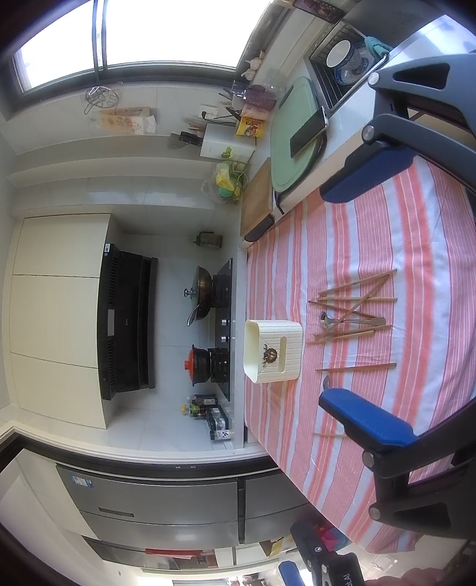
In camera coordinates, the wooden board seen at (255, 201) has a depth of 773 millimetres.
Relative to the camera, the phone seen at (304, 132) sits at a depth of 421 millimetres.
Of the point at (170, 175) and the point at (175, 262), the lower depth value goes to the point at (170, 175).
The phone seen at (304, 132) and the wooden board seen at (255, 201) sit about 372 millimetres from each other.
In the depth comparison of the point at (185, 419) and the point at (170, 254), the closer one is the point at (185, 419).
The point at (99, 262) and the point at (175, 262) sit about 574 millimetres from each other.
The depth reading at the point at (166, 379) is 1408 millimetres.
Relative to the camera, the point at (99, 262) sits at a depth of 1008 millimetres.
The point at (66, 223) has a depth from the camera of 936 millimetres.
